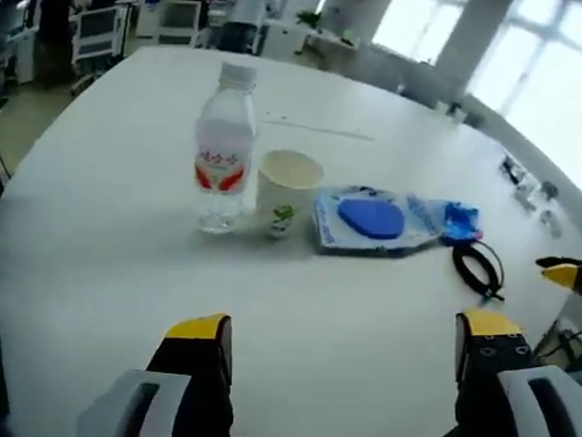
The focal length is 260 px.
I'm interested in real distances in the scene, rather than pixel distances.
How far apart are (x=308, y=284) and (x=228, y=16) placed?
9.183 feet

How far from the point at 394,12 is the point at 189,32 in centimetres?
323.2

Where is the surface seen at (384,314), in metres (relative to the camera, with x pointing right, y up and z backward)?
(0.098, -0.106, -0.256)

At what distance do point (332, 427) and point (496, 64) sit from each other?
10.285ft

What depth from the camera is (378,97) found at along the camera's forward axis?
3.099 feet

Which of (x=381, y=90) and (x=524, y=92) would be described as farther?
(x=524, y=92)

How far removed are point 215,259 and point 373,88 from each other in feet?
3.601

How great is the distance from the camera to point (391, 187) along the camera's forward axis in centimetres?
44.8

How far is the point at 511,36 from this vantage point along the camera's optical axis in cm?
143.6

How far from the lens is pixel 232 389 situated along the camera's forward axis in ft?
0.566

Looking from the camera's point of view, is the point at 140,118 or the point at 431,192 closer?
the point at 140,118

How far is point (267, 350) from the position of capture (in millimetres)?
205

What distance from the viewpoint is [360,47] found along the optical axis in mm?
1900

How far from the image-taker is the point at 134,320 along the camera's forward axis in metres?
0.186

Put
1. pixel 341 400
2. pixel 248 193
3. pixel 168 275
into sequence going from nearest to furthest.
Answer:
pixel 341 400 < pixel 168 275 < pixel 248 193

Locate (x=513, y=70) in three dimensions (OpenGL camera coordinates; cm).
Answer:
(214.4, 148.5, -154.5)

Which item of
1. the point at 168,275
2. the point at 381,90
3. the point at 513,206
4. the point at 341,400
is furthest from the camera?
the point at 381,90

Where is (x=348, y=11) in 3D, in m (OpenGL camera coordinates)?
(0.984, 4.283, -4.053)

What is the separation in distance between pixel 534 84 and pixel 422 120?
6.400 ft

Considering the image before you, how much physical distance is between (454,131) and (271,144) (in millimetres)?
1024

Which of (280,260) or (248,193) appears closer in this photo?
(280,260)

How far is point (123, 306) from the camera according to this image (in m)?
0.191

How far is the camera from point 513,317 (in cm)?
28.4
